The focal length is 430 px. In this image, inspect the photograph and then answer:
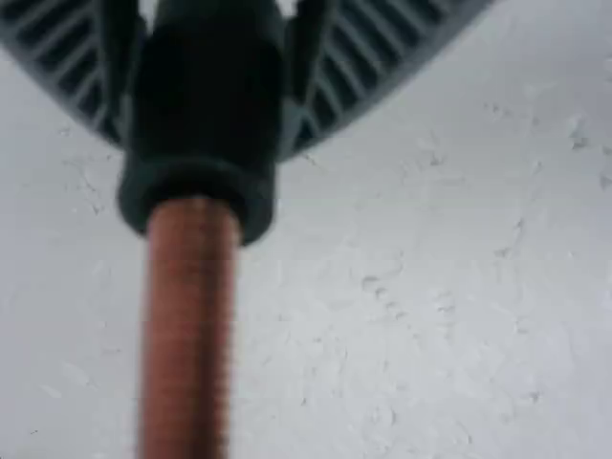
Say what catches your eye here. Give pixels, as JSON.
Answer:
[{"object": "black sleeve", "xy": [202, 106]}]

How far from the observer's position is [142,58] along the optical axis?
2.41 inches

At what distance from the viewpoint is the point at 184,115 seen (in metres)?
0.057
